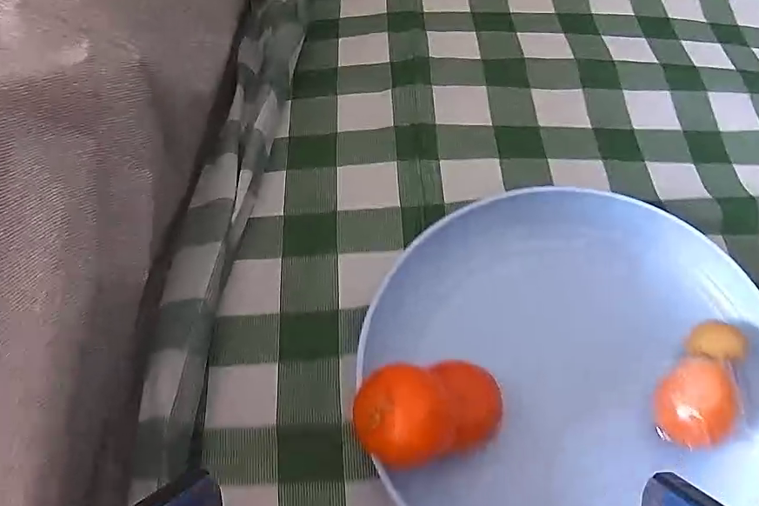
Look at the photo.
If objects are stored in an array ordered by image column, with index 0 at the left, which gets the last index: the orange fruit at pixel (403,422) or the small orange at pixel (694,402)? The small orange.
Suppose the camera faces due south. Is the small orange at pixel (694,402) on the west or east side of the orange fruit at pixel (403,422)? West.
